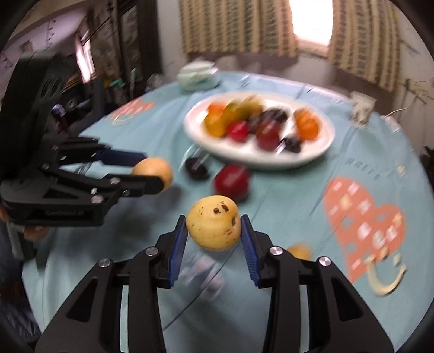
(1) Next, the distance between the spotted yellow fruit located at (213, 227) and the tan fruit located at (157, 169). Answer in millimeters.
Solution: about 84 millimeters
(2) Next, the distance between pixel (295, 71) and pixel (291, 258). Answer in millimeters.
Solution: about 1130 millimeters
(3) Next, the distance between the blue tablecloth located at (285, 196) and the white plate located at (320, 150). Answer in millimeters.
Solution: about 76 millimeters
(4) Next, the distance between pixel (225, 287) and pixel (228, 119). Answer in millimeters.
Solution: about 220 millimeters
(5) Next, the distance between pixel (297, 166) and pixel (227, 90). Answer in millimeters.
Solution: about 342 millimeters
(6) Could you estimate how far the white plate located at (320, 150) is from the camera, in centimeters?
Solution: about 17.8 centimeters
